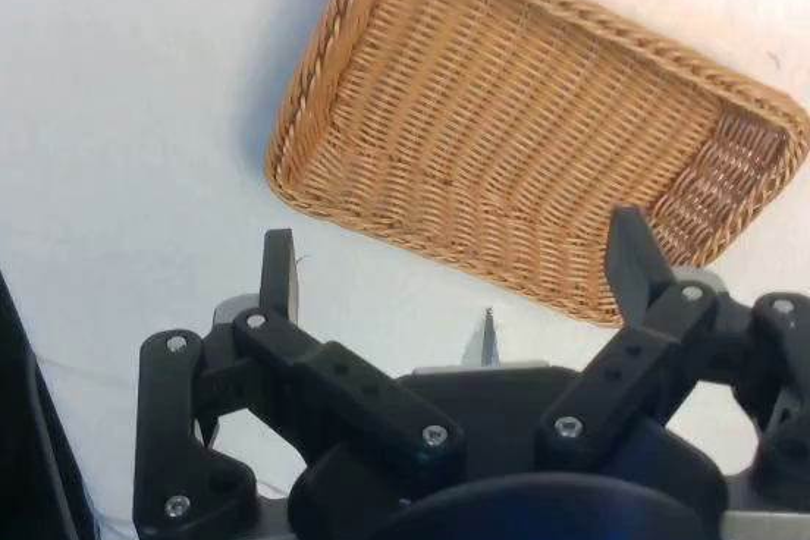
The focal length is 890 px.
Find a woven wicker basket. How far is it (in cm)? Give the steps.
Position in the image: (502, 109)
Opposite edges: (308, 51), (751, 223)
Span in pixels = √((751 - 308)² + (223 - 51)²) = 475 px
Real span ≈ 29.7 cm
Distance = focal length · real span / span in pixels = 890 · 29.7 / 475 = 55.6 cm
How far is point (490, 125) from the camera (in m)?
0.577
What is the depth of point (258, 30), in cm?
54.8
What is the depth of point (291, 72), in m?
0.567
